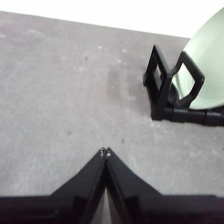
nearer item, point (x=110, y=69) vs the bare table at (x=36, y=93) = the bare table at (x=36, y=93)
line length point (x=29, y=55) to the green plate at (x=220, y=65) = 0.37 metres
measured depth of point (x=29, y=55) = 0.45 metres
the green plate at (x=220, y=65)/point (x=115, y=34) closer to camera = the green plate at (x=220, y=65)
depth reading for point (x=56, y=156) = 0.25 metres
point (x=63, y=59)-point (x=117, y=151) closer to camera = point (x=117, y=151)
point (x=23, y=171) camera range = 0.23 metres
